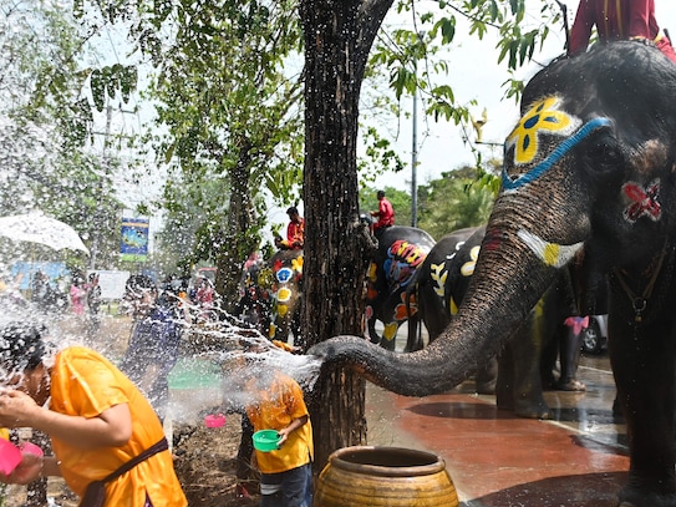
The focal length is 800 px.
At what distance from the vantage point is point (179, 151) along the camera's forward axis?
7895 mm

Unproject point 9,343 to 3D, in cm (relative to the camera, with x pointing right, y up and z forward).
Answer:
(-125, -34, 301)

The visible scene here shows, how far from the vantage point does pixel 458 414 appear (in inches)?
366

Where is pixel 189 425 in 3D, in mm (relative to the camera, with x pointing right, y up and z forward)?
(-1731, -2007, 9206)

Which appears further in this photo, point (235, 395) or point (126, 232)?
point (126, 232)

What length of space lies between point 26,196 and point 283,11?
2.72 m

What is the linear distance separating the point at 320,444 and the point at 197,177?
4.79 m

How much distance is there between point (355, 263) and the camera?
5.08 meters

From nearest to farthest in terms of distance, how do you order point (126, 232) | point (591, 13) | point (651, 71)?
point (651, 71), point (591, 13), point (126, 232)

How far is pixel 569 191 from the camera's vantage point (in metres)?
4.11

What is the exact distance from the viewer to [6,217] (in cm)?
574

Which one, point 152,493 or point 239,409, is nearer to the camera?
point 152,493

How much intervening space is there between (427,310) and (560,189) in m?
7.04

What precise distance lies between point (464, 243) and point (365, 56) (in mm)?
5165

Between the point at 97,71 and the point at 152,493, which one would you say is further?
the point at 97,71

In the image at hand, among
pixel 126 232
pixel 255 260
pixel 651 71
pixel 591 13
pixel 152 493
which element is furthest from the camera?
pixel 255 260

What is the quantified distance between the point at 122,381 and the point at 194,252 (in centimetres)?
587

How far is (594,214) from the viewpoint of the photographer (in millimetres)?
4238

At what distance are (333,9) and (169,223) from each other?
500cm

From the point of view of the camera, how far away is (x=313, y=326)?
5040mm

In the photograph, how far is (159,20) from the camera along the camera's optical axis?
6.77 m

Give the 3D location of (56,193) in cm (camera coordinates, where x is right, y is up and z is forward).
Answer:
(-253, 54, 714)

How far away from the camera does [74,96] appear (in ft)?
20.6
